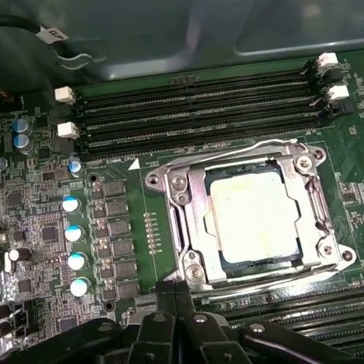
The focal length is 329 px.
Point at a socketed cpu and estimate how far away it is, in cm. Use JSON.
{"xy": [253, 216], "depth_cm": 16.7}
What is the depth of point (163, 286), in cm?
14.7
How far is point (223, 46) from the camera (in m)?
0.181
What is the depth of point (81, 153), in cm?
16.9
